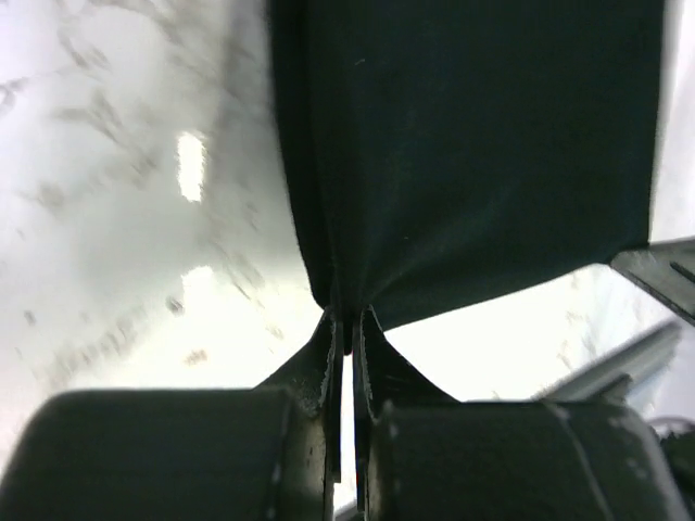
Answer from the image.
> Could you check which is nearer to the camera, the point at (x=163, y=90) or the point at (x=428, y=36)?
the point at (x=163, y=90)
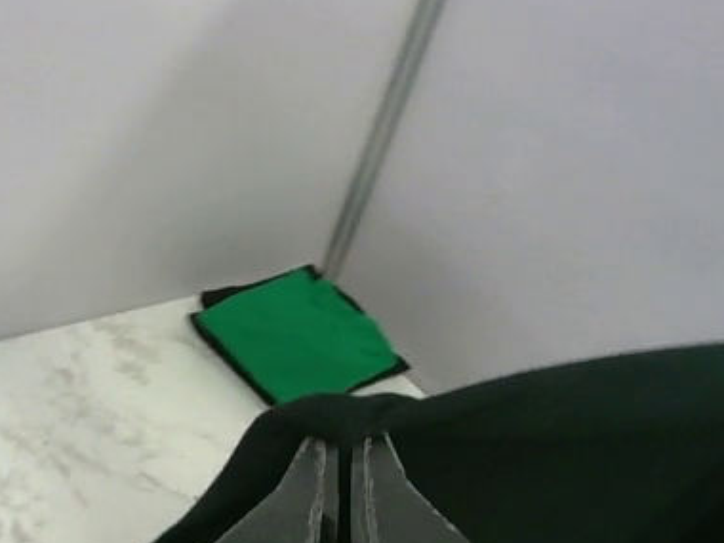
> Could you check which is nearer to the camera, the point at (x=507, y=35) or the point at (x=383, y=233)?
the point at (x=507, y=35)
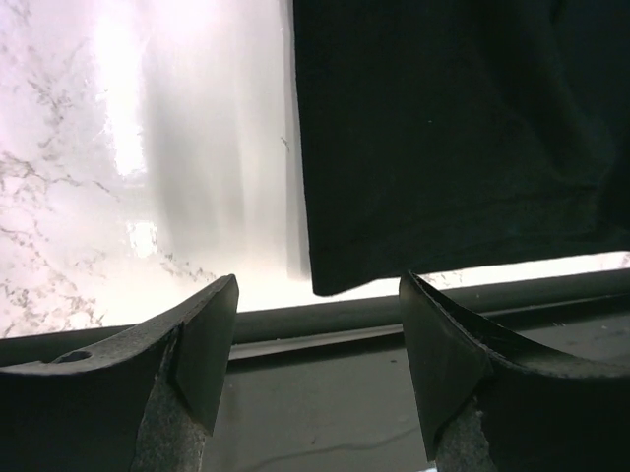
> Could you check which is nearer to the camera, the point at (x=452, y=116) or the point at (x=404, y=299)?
the point at (x=404, y=299)
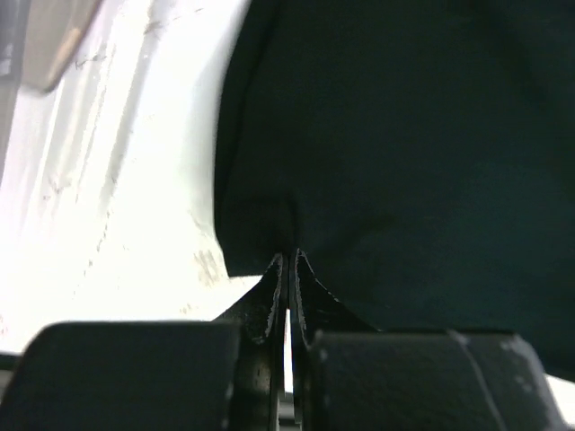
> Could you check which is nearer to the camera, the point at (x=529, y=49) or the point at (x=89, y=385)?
the point at (x=89, y=385)
